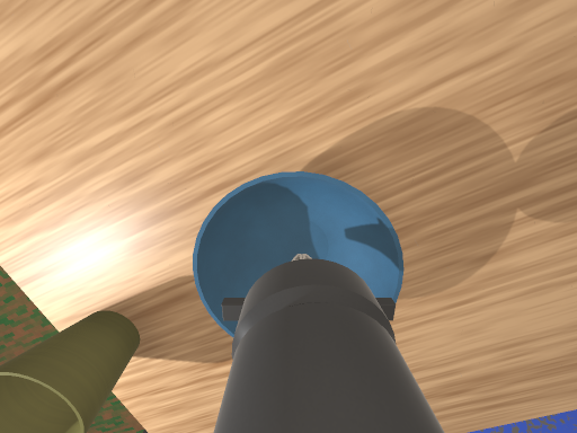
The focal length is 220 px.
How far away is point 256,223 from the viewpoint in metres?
0.19

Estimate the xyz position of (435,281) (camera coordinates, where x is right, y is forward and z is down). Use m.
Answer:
(0.135, 0.203, 0.060)

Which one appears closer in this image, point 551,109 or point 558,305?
point 551,109

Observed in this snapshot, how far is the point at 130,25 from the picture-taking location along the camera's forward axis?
0.523 feet

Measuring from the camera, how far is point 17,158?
0.634 ft

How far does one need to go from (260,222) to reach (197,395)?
237 millimetres

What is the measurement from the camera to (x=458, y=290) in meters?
0.20

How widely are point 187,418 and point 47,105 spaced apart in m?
0.36

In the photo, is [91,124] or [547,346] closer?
[91,124]

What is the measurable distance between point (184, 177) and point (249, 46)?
0.11 meters

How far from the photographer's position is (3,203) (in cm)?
20.7

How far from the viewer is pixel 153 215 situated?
201 millimetres

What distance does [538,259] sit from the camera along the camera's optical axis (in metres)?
0.19

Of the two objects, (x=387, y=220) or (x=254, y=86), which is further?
(x=254, y=86)

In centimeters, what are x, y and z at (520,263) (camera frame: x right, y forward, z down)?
(20.3, 19.3, 4.1)

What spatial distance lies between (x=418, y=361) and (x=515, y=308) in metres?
0.10

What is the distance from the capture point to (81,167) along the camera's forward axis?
19.2 cm
